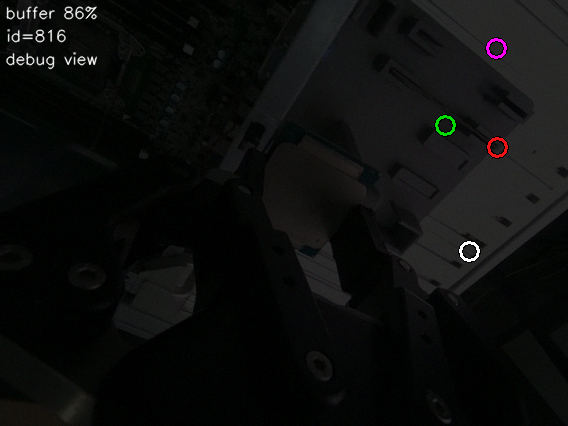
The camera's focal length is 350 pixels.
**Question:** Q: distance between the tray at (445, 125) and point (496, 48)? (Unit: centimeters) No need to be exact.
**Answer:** approximately 8 cm

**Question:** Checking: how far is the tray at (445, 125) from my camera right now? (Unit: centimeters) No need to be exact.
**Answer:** approximately 36 cm

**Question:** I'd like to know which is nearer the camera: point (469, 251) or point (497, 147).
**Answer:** point (497, 147)

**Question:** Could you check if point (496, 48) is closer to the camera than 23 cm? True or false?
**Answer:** false

